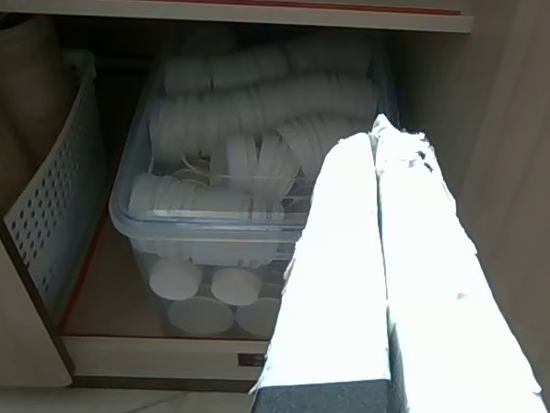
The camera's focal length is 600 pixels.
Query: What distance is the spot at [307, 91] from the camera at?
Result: 28.8 inches.
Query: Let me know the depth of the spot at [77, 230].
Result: 32.0 inches.
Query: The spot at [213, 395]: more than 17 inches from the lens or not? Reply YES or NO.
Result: YES.
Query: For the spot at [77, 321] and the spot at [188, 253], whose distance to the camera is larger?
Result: The spot at [77, 321].
